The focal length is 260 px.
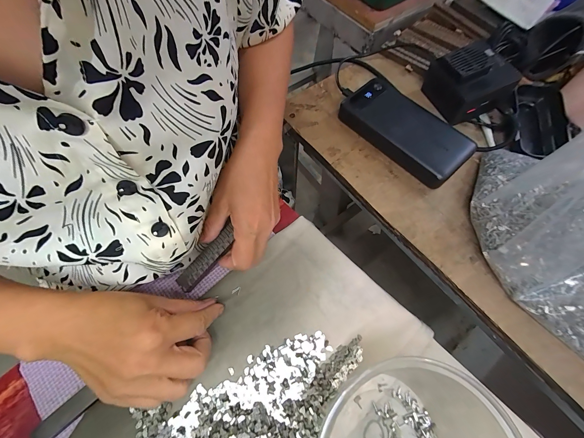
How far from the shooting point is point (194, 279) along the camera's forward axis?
268mm

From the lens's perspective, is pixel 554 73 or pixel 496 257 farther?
pixel 554 73

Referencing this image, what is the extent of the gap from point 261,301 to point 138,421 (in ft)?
0.478

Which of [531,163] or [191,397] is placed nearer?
[191,397]

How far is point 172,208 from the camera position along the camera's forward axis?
0.201 meters

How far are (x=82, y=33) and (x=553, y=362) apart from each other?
0.411 meters

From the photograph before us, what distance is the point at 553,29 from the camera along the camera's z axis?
35.9 cm

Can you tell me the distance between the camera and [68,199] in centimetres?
16.4

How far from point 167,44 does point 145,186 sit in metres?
0.092

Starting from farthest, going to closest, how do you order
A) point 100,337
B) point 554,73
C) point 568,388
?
point 554,73, point 568,388, point 100,337

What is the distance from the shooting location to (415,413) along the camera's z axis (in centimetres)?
24.2

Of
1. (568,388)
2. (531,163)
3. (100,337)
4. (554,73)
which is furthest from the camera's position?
(554,73)

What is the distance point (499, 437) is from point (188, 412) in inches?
9.57

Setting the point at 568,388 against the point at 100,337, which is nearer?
the point at 100,337

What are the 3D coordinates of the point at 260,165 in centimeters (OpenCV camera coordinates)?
(-3.1, -5.2, 24.6)

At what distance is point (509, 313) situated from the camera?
24.7 cm

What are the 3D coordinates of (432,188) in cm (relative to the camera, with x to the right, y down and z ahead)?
(16.3, -3.6, 30.0)

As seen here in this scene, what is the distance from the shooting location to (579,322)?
229mm

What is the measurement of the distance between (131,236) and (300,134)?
0.230 metres

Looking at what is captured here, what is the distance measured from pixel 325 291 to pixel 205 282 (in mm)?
131

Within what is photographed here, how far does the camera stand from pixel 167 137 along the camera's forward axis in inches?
6.71

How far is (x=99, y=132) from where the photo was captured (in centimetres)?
14.3

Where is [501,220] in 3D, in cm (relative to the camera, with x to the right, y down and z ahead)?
(20.1, 0.1, 24.9)
